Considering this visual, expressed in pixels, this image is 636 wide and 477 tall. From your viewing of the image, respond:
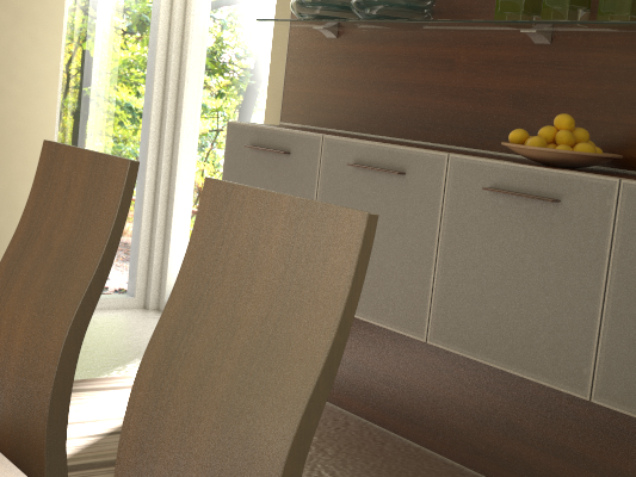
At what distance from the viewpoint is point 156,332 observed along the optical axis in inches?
59.1

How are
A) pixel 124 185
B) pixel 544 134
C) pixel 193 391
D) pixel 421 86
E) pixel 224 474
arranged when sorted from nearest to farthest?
pixel 224 474
pixel 193 391
pixel 124 185
pixel 544 134
pixel 421 86

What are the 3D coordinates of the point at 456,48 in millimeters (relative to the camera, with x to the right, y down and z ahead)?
(466, -641, 3541)

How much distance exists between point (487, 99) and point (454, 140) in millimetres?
196

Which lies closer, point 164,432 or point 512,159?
point 164,432

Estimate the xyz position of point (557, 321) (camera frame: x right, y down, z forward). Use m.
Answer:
(0.63, 0.22, 2.75)

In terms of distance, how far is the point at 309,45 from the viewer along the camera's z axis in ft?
13.8

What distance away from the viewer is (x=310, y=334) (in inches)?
50.3

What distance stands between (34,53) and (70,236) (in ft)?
10.7

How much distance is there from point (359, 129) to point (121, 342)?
1540 mm

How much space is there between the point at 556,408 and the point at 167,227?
2.72 metres

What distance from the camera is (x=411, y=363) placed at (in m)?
3.71

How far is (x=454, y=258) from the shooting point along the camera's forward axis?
3.05 m

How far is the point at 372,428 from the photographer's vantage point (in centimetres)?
382

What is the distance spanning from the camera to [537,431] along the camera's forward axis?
3245 mm

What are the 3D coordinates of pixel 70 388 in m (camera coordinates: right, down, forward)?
(-0.39, 0.24, 1.70)

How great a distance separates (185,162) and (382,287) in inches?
88.0

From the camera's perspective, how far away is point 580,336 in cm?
269

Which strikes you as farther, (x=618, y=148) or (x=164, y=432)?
(x=618, y=148)

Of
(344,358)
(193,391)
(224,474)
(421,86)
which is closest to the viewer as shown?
(224,474)

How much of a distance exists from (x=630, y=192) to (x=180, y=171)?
3.14 metres

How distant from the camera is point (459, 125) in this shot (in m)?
3.52

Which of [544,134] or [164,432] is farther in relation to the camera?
[544,134]
